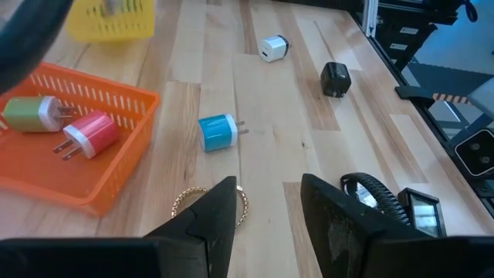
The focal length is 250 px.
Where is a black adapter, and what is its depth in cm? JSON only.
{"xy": [335, 79], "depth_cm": 33.6}
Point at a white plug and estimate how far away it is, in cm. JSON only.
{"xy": [272, 47], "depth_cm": 36.6}
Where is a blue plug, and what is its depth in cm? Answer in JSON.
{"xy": [218, 132], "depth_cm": 25.0}
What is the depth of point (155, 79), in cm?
32.2
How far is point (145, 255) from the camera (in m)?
0.035
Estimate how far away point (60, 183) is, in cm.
21.7
